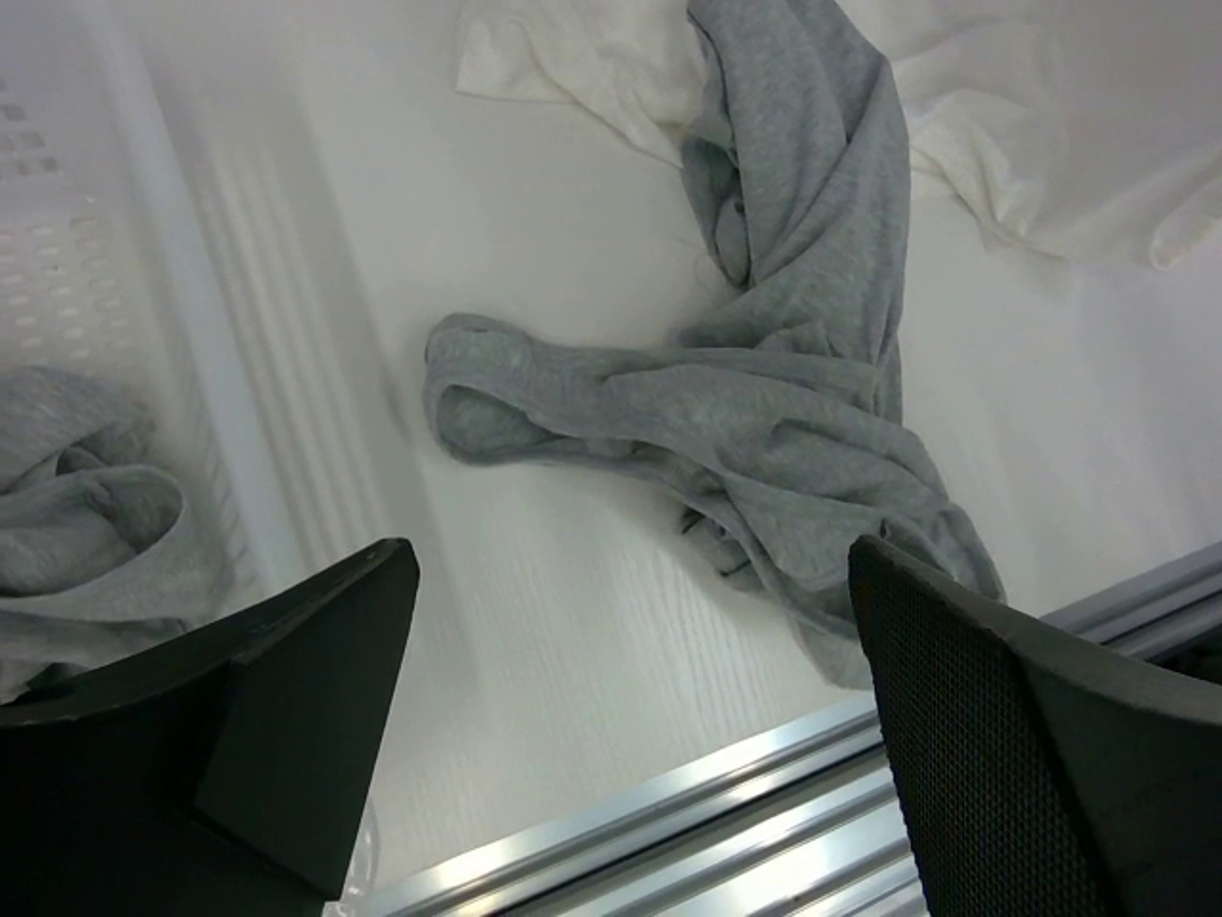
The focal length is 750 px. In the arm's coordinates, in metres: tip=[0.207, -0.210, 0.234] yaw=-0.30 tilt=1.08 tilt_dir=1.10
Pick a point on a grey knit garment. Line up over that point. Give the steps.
Grey knit garment: at (766, 419)
Spot straight below the gripper: (491, 581)
Error right in the image ≈ 0.116 m
Error up in the image ≈ 0.074 m
Image right, in the arm's axes = (cos(yaw), sin(yaw)) = (cos(-0.30), sin(-0.30)) = (0.955, -0.296)
Image up, in the arm's axes = (-sin(yaw), cos(yaw)) = (0.296, 0.955)
Move = error right · image right + error up · image up = 0.116 · (0.955, -0.296) + 0.074 · (0.296, 0.955) = (0.133, 0.036) m
New position = tip + move = (0.207, -0.210) + (0.133, 0.036) = (0.340, -0.174) m
Length of the move = √(0.133² + 0.036²) = 0.138 m
Lined up before the move (within 0.02 m)? 0.138 ≥ 0.02, so no
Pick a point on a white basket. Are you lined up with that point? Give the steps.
White basket: at (107, 281)
Spot straight below the gripper: (491, 581)
Error right in the image ≈ -0.175 m
Error up in the image ≈ 0.129 m
Image right, in the arm's axes = (cos(yaw), sin(yaw)) = (cos(-0.30), sin(-0.30)) = (0.955, -0.296)
Image up, in the arm's axes = (-sin(yaw), cos(yaw)) = (0.296, 0.955)
Move = error right · image right + error up · image up = -0.175 · (0.955, -0.296) + 0.129 · (0.296, 0.955) = (-0.129, 0.175) m
New position = tip + move = (0.207, -0.210) + (-0.129, 0.175) = (0.078, -0.035) m
Length of the move = √((-0.129)² + 0.175²) = 0.217 m
Lined up (within 0.02 m)? 0.217 ≥ 0.02, so no
